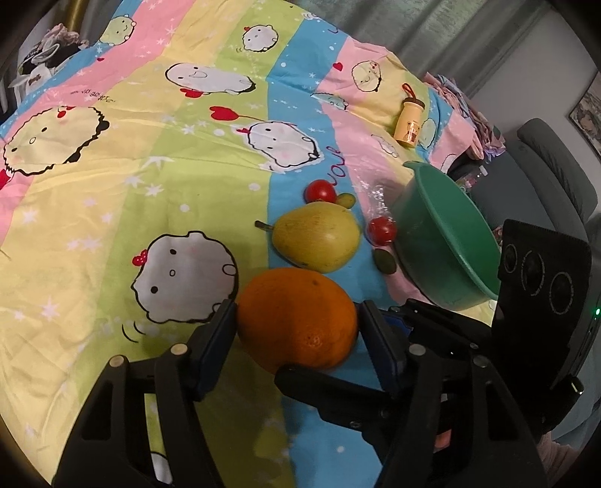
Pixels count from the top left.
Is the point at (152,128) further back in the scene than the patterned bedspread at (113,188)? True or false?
true
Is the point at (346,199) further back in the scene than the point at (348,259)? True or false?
true
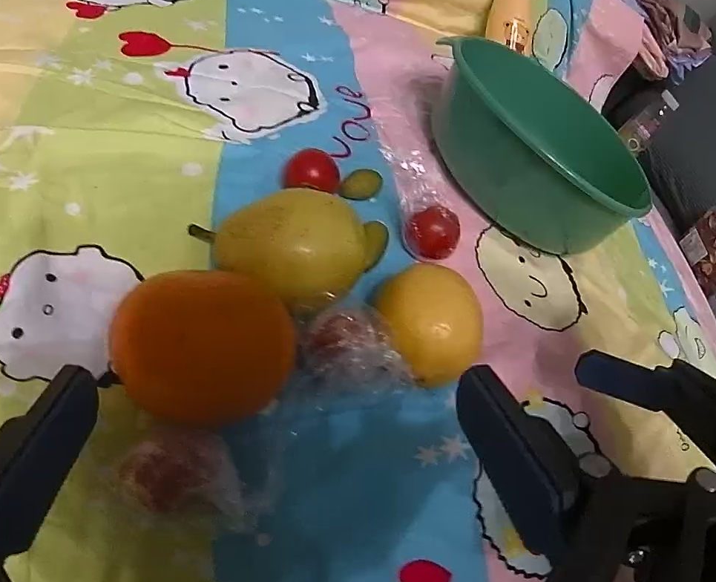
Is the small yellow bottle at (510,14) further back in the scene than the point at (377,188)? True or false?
true
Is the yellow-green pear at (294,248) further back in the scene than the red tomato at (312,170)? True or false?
false
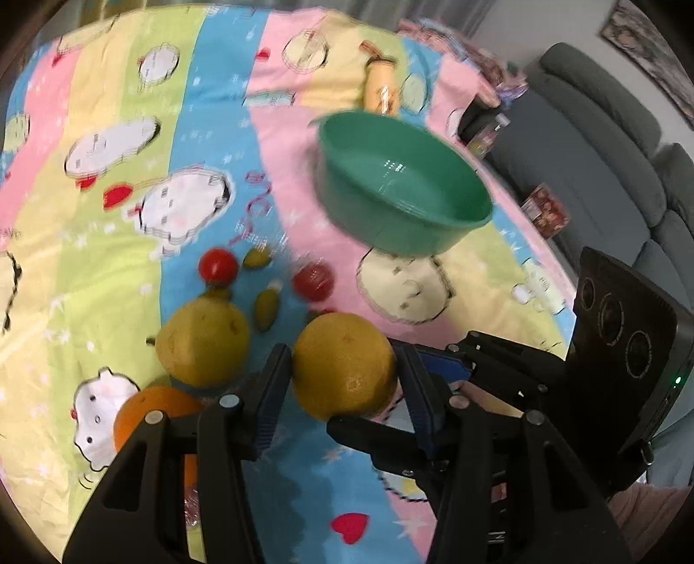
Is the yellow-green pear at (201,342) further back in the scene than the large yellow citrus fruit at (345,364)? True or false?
true
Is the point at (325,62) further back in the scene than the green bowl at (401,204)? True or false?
true
